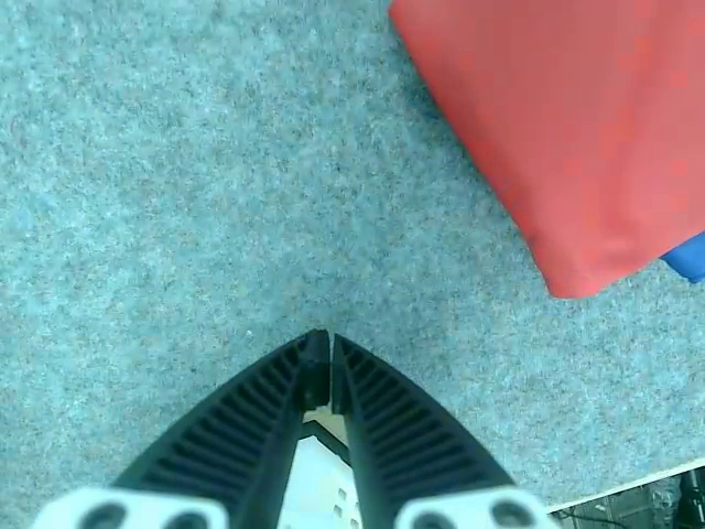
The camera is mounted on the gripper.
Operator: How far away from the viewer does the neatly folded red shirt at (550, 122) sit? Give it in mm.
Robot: 195 mm
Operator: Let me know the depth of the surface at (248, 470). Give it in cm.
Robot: 9 cm
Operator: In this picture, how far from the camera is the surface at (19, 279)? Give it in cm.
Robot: 23 cm
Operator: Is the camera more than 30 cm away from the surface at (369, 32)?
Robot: no
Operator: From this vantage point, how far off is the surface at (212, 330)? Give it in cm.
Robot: 24 cm
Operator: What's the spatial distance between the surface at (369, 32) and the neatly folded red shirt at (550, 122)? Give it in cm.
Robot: 9 cm
